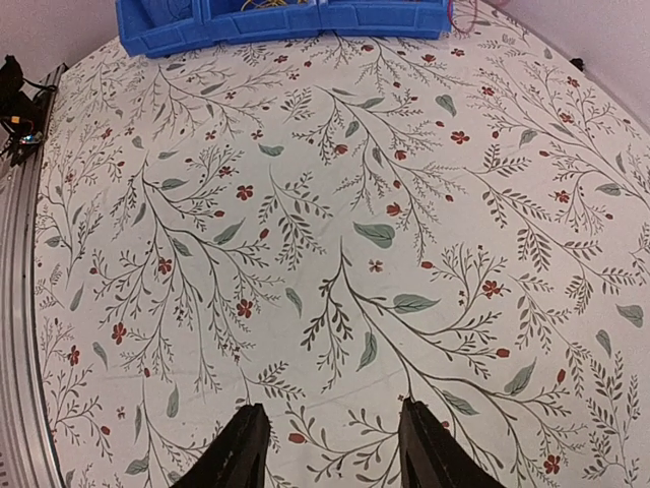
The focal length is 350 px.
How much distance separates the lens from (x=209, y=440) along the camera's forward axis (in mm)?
211

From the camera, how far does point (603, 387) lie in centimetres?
18.1

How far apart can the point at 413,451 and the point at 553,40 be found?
0.53m

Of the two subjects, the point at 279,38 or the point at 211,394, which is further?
the point at 279,38

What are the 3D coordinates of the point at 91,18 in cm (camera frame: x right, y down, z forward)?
(-50.6, -48.0, 51.9)

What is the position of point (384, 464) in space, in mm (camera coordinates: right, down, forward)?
(37, 144, 190)

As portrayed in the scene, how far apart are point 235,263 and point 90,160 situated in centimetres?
27.7

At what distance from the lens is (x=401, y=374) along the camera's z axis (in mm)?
215

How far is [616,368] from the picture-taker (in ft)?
0.60

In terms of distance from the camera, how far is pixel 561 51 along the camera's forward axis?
35.3cm

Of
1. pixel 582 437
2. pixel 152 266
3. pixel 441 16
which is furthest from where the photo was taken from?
pixel 441 16

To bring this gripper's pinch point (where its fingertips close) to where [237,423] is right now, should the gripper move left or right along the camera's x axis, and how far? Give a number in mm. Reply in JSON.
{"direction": "left", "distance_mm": 25}

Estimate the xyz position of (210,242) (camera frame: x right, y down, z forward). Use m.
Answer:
(-0.097, 0.001, 0.281)

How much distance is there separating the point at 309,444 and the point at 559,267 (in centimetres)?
22.4

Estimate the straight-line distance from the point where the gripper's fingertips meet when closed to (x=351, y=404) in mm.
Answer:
131

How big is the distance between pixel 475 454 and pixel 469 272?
129 millimetres

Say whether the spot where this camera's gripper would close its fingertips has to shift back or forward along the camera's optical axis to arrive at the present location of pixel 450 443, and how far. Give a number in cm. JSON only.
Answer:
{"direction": "back", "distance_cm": 2.7}

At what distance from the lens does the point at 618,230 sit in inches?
8.98

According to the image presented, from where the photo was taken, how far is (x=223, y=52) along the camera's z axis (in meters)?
0.41

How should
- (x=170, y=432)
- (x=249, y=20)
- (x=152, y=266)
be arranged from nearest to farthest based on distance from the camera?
(x=170, y=432)
(x=152, y=266)
(x=249, y=20)

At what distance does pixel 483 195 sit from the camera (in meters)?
0.26

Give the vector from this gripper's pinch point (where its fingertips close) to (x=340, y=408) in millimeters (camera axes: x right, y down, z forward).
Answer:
(8, 58, 118)

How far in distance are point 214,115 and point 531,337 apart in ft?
1.21

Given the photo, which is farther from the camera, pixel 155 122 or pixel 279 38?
pixel 279 38

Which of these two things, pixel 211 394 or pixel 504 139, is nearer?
pixel 211 394

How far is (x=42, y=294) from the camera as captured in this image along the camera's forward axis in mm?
288

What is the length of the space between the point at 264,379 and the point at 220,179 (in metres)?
0.18
